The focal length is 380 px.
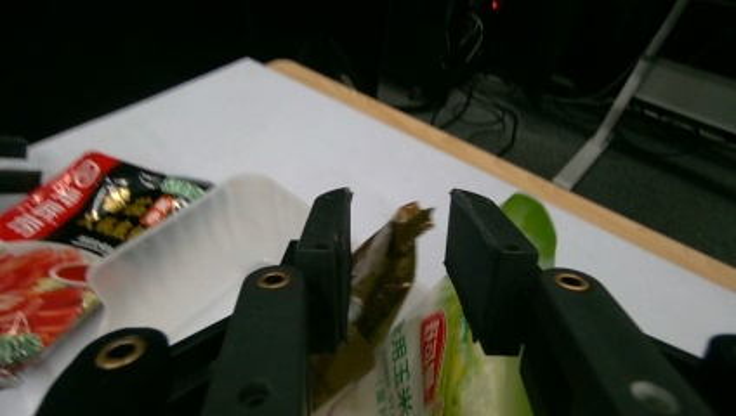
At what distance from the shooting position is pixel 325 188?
39.7 centimetres

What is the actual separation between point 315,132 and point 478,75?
5.469ft

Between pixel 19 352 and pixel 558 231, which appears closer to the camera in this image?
pixel 19 352

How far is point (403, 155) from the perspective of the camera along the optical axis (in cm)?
43.6

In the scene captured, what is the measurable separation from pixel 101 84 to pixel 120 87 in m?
0.047

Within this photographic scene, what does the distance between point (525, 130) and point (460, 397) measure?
164.9 centimetres

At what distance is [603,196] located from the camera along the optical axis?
4.354 feet

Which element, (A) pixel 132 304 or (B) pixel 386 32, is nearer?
(A) pixel 132 304

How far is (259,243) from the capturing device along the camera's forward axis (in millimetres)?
313

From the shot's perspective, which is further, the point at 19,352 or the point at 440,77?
the point at 440,77

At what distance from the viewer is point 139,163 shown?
0.422 meters

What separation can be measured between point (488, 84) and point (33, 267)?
1.910 meters

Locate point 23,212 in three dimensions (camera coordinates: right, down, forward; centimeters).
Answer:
(-30.4, 0.4, 33.2)

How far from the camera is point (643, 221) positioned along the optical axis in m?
1.249

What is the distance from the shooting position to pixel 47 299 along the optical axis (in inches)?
10.49

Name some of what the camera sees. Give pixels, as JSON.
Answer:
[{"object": "clear plastic tray", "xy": [191, 252]}]

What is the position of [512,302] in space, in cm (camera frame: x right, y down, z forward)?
(3.0, 1.9, 7.7)

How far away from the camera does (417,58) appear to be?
1.595 metres
